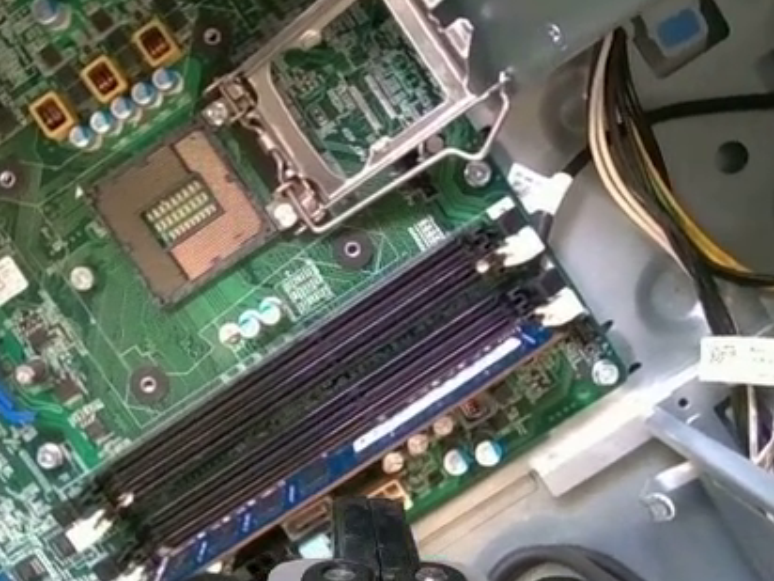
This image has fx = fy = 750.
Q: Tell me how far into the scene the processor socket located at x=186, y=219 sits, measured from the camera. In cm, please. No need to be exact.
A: Maybe 22 cm.
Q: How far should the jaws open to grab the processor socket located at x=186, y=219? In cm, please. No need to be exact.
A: 4 cm, roughly.
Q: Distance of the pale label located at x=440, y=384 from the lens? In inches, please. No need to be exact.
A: I'd estimate 8 in.
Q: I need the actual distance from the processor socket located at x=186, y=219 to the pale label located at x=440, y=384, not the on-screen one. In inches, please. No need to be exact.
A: approx 4 in
